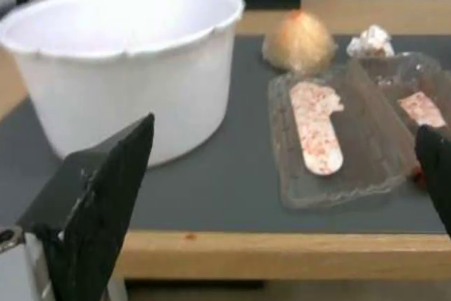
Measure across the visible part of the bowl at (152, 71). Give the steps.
Real size ≈ 18.2 cm
Endpoints: (13, 59), (230, 78)
Size in the image = √((230 − 13)² + (78 − 59)²) = 218 px
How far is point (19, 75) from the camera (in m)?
0.48
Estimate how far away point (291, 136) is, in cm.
34.3
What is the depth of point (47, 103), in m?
0.28
